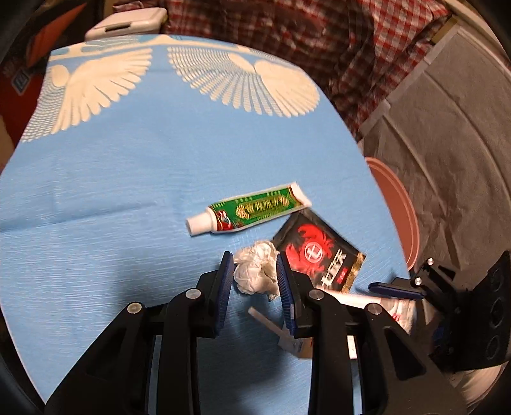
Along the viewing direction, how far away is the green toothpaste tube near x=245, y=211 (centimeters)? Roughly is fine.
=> 15cm
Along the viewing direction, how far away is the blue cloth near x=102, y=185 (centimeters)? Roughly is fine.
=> 12cm
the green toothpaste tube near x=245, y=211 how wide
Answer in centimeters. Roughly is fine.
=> 3cm
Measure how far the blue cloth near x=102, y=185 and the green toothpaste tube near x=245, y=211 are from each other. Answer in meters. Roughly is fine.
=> 0.12m
